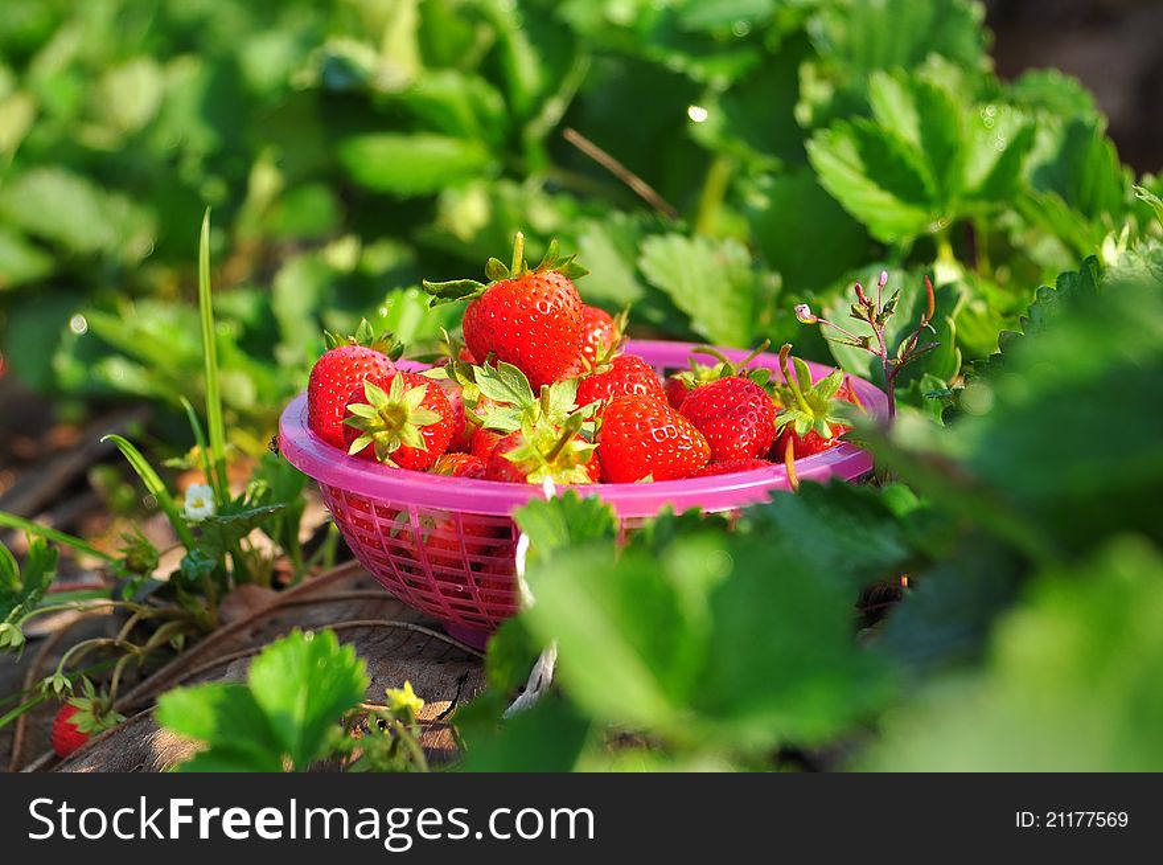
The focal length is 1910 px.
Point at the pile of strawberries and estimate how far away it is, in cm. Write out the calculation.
Location: (562, 393)
Edges: (312, 377), (855, 401)
Apparent span = sqrt((855 - 312)**2 + (401 - 377)**2) = 544 px
Actual span ~ 15.2 cm
Depth = focal length * actual span / apparent span = 1910 * 15.2 / 544 = 53.4 cm
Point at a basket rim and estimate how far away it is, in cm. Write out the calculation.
Location: (612, 494)
Edges: (290, 462), (866, 451)
Apparent span = sqrt((866 - 290)**2 + (462 - 451)**2) = 576 px
Actual span ~ 15.3 cm
Depth = focal length * actual span / apparent span = 1910 * 15.3 / 576 = 50.7 cm
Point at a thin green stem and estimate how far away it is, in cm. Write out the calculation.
Location: (212, 367)
Edges: (206, 208), (222, 504)
Apparent span = sqrt((222 - 206)**2 + (504 - 208)**2) = 296 px
Actual span ~ 9.8 cm
Depth = focal length * actual span / apparent span = 1910 * 9.8 / 296 = 63.2 cm
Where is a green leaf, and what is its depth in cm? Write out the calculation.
Location: (705, 642)
Edges: (533, 607), (887, 681)
Apparent span = sqrt((887 - 533)**2 + (681 - 607)**2) = 362 px
Actual span ~ 7.1 cm
Depth = focal length * actual span / apparent span = 1910 * 7.1 / 362 = 37.5 cm
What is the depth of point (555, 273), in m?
0.55
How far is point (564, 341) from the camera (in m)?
0.54
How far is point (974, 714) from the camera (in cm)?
35.1
